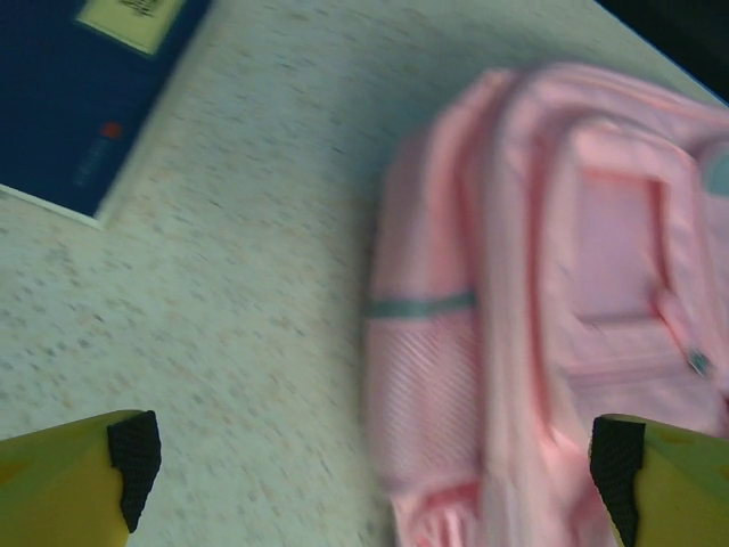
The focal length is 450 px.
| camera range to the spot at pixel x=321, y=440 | 0.22 m |
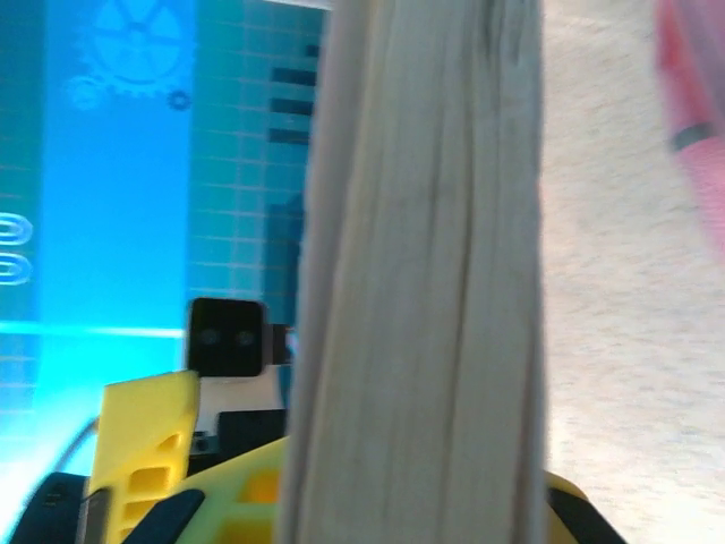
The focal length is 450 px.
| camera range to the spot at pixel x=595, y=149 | 0.38 m |
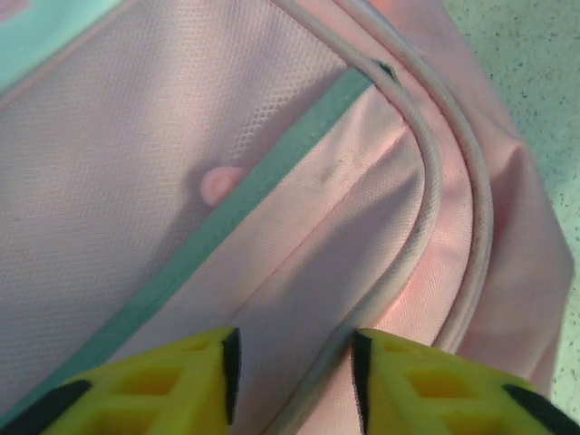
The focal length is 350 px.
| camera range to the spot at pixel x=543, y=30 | 0.23 m |
